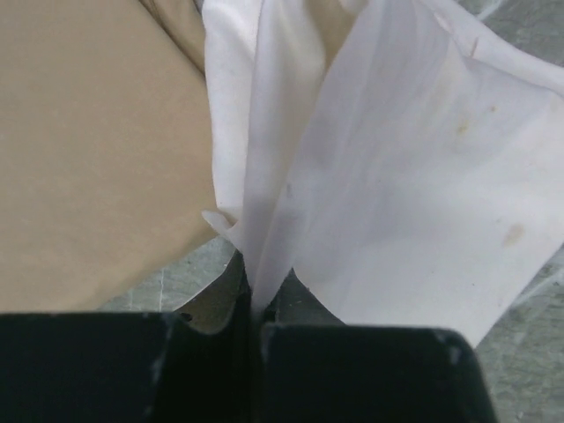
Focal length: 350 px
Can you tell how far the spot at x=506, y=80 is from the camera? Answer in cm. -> 19.1 cm
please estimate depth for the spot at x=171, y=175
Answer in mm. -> 206 mm
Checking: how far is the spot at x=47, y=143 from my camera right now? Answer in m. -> 0.198 m
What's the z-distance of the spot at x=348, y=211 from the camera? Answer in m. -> 0.198 m
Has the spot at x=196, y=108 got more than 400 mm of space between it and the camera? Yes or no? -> no
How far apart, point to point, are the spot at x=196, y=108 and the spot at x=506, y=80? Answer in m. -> 0.175 m
